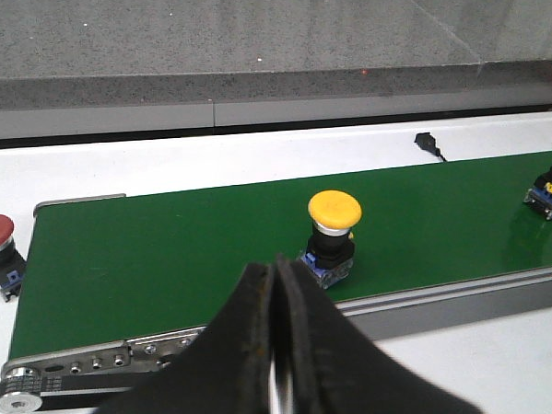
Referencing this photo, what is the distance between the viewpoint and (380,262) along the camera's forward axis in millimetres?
386

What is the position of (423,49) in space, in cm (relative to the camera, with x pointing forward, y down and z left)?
(63.4, -22.3, -20.8)

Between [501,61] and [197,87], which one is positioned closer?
[197,87]

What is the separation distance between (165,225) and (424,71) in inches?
16.42

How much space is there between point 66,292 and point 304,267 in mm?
287

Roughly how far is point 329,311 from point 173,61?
53.2cm

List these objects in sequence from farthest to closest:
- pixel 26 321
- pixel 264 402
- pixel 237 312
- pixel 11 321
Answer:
pixel 11 321 > pixel 26 321 > pixel 237 312 > pixel 264 402

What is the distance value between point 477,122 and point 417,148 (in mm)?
130

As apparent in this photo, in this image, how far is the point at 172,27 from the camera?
63.3cm

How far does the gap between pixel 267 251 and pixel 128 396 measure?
0.33 meters

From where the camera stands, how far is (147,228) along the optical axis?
396 mm

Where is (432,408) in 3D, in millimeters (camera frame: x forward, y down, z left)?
(59, 26, -20)

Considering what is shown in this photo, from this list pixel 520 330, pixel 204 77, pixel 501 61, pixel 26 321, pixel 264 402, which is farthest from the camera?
pixel 501 61

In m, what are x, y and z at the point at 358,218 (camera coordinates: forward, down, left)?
(0.316, 0.008, -0.057)

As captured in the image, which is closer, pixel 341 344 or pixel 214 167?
pixel 341 344

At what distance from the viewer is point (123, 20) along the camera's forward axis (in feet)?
2.02

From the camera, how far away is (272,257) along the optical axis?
1.258 ft

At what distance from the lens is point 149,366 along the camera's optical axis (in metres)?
0.33

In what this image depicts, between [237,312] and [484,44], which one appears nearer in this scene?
[237,312]

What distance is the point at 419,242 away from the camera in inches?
15.97

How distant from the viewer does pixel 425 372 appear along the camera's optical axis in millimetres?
395

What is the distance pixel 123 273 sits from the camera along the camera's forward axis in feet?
1.18

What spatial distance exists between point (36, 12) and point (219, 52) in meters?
0.25
